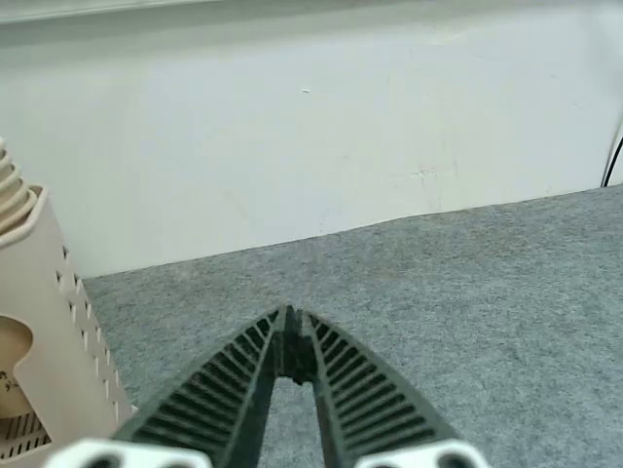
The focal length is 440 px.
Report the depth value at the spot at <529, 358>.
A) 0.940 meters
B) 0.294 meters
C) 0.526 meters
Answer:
B) 0.294 meters
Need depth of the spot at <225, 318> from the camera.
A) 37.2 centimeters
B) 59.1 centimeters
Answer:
A) 37.2 centimeters
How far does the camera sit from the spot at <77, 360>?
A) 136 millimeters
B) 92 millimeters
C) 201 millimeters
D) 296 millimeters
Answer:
C) 201 millimeters
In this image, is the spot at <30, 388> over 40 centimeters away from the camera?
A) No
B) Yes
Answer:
A) No
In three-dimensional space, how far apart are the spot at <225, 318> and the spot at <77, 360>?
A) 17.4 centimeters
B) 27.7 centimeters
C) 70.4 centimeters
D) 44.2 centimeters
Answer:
A) 17.4 centimeters
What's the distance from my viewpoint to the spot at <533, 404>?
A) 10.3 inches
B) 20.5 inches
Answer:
A) 10.3 inches
